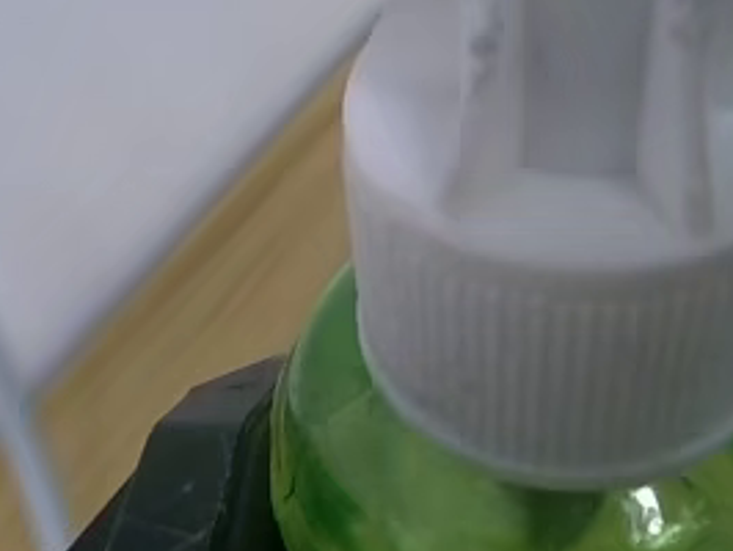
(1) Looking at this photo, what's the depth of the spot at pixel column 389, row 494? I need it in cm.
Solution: approximately 6.6 cm
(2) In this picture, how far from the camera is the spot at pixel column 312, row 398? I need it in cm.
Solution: approximately 7.1 cm
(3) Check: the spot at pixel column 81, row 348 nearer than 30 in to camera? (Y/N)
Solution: Y
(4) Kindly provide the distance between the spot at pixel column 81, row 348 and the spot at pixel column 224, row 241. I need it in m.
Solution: approximately 0.054 m
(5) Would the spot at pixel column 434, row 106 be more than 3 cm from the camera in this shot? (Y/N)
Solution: Y
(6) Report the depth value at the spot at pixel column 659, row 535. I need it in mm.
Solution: approximately 62 mm
